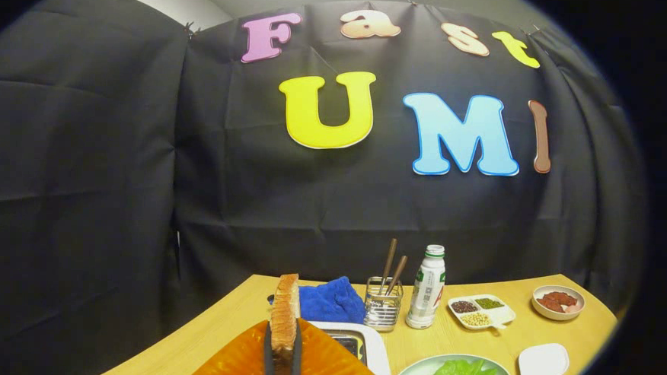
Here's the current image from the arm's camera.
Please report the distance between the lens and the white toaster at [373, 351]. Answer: Roughly 17.2 centimeters.
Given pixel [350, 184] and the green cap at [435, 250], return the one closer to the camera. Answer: The green cap at [435, 250] is nearer the lens.
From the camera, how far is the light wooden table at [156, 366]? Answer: 22.3 centimeters.
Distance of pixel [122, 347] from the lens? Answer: Roughly 43.4 centimeters.
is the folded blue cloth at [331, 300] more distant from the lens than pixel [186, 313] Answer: No.
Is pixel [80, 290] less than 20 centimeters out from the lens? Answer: No.
